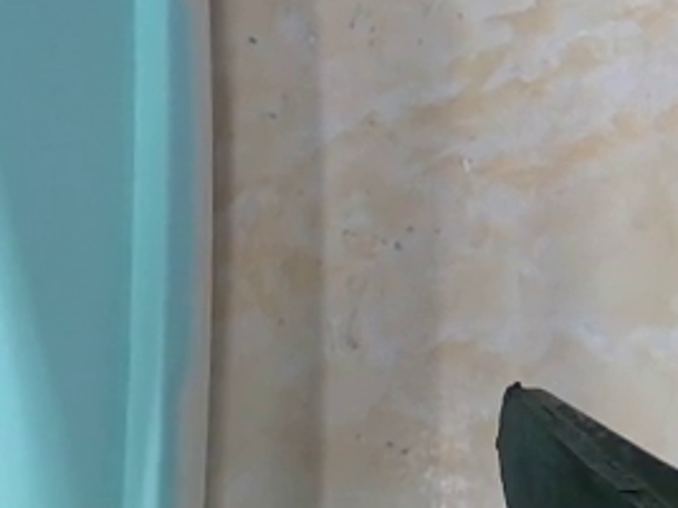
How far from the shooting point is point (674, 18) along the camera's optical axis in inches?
14.14

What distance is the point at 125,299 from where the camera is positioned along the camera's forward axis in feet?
0.969

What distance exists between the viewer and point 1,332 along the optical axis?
267 millimetres

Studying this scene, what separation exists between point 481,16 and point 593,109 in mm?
57

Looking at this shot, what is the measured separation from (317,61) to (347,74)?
0.57 inches

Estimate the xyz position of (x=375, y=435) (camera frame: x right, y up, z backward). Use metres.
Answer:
(0.013, -0.068, -0.369)

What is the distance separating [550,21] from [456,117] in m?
0.049

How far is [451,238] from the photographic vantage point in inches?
14.64

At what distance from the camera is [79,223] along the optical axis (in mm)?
286

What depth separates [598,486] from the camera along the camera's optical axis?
107 millimetres

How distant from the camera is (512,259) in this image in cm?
36.4

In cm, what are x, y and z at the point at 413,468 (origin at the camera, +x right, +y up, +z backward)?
(2.7, -7.8, -36.2)

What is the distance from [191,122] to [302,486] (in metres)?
0.146

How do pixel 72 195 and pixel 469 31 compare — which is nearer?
pixel 72 195

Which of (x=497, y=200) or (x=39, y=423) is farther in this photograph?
(x=497, y=200)

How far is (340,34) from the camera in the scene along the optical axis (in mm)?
400

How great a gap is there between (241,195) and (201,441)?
116mm

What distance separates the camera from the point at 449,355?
1.198 ft

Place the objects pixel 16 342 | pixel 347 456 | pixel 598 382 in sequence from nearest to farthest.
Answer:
pixel 16 342 < pixel 598 382 < pixel 347 456

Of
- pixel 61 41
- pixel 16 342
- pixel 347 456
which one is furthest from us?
pixel 347 456

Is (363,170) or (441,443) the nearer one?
(441,443)

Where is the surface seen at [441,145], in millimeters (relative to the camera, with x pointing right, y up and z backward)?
(38, 41, -379)
